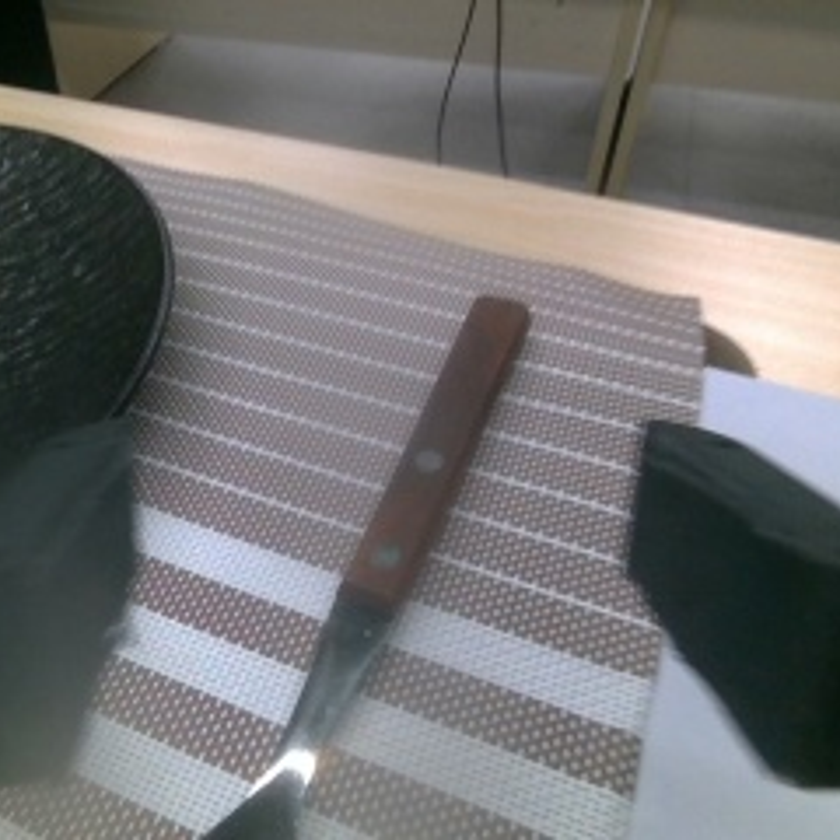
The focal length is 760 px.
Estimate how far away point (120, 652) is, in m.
0.153
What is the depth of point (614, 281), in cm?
24.3
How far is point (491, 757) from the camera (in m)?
0.136
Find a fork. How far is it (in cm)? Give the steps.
Location: (397, 526)
Endpoints: (349, 564), (409, 594)
Apparent size = sqrt((409 - 349)^2 + (594 - 564)^2) = 67 px
Actual size: about 1.4 cm
Depth = focal length * actual size / apparent size = 760 * 1.4 / 67 = 15.9 cm
